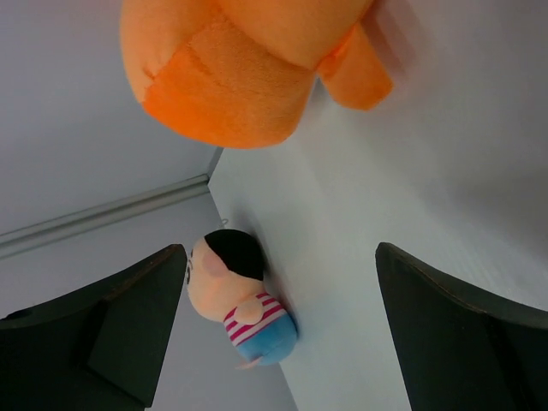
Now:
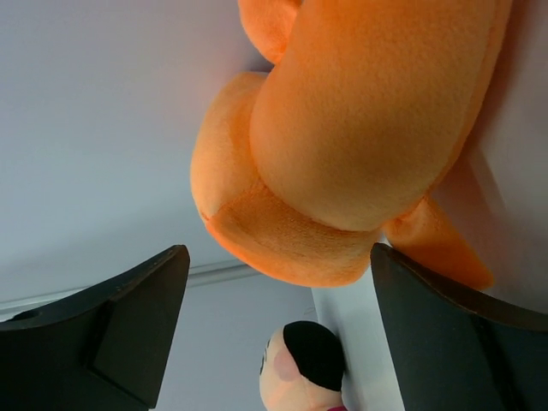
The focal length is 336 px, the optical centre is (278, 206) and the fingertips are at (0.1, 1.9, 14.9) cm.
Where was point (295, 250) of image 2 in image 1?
[252, 87]
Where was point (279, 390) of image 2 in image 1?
[211, 288]
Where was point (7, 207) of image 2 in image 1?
out of view
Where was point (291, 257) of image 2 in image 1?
[247, 96]
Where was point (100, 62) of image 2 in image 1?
out of view
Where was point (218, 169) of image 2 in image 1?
[170, 9]
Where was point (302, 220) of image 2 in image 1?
[259, 51]
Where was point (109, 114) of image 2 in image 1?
out of view
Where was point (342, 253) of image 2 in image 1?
[288, 91]
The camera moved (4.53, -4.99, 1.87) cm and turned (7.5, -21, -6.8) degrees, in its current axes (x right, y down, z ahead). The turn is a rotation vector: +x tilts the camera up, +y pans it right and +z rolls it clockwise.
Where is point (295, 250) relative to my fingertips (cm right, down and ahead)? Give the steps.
In image 1: (252, 87)
Lens distortion: small
With the camera's turn undone = (252, 87) rotated by (-7.5, 21, 6.8) degrees = (389, 136)
Disparity in y = 136 - 250 = -114 px
Pixels from centre = 136 - 206 = -70 px
Depth = (focal length · move down - pixels from centre · move ahead) / disparity = (336 · (-4.99) - (-70) · 1.87) / (-114) = (-1676.64 - (-130.9)) / (-114) = -1545.74 / (-114) = 13.6 cm
Right of the camera = (x - centre x) · depth / focal length = (295 - 278) · 13.6 / 336 = 0.7 cm
Down from the camera = (y - centre y) · depth / focal length = (250 - 206) · 13.6 / 336 = 1.8 cm
Offset = (right, down, depth) - fingertips = (0.7, 1.8, 13.6) - (0.1, 1.9, 14.9) = (0.6, -0.1, -1.3) cm
Is that point where the fingertips would close? maybe
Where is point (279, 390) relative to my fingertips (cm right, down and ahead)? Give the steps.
In image 1: (211, 288)
Lens distortion: small
With the camera's turn undone = (211, 288) rotated by (-7.5, 21, 6.8) degrees = (323, 334)
Disparity in y = 334 - 390 = -56 px
Pixels from centre = 334 - 206 = 128 px
Depth = (focal length · move down - pixels from centre · move ahead) / disparity = (336 · (-4.99) - 128 · 1.87) / (-56) = (-1676.64 - 239.36) / (-56) = -1916 / (-56) = 34.2 cm
Right of the camera ≈ 0.1 cm
Down from the camera ≈ 19.0 cm
Offset = (right, down, depth) - fingertips = (0.1, 19.0, 34.2) - (0.1, 1.9, 14.9) = (0.0, 17.1, 19.3) cm
Is that point where the fingertips would close? no
